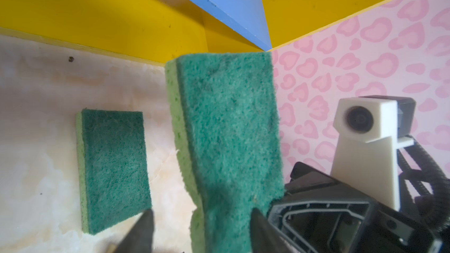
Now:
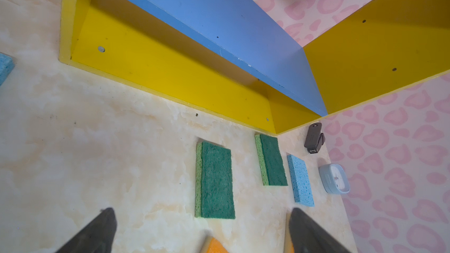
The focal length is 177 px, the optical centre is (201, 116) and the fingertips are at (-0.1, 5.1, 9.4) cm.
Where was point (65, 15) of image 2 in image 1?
out of view
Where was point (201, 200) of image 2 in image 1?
[88, 209]
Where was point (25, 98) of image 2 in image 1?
out of view
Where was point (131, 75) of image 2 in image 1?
out of view
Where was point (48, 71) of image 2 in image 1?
out of view
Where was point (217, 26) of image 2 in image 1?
out of view
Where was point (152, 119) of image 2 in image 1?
out of view
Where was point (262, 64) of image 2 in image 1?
out of view
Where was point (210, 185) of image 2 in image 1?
[104, 180]
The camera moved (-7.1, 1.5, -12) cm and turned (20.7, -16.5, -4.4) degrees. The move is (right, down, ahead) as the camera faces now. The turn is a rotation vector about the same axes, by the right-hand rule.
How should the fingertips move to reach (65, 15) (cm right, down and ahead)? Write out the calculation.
Match in image 1: out of view, so can't triangulate
Depth ≈ 19.0 cm
Right of the camera ≈ -14.6 cm
Down from the camera ≈ -10.2 cm
Offset = (right, down, depth) − fingertips = (-14.6, -10.2, 19.0) − (-0.1, 5.1, 9.4) = (-14.5, -15.3, 9.6) cm
If I closed now, would that point be between the fingertips? no
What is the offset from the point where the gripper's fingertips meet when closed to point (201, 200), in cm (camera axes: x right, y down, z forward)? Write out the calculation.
Match in image 1: (88, 209)
Lens distortion: small
With the camera's turn undone = (88, 209) rotated by (-20.7, 16.5, 4.4) degrees = (120, 279)
Parallax in x = 120 − 201 = -81 px
Pixels from centre = 120 − 201 = -81 px
Depth = (focal length × move right − pixels from centre × move ahead) / parallax = (177 × (-7.1) − (-81) × (-12)) / (-81) = (-1256.7 − 972) / (-81) = -2228.7 / (-81) = 27.5 cm
Right of the camera ≈ 0.1 cm
Down from the camera ≈ 12.2 cm
Offset = (right, down, depth) − fingertips = (0.1, 12.2, 27.5) − (-0.1, 5.1, 9.4) = (0.2, 7.1, 18.1) cm
If I closed now, would that point be between the fingertips? no
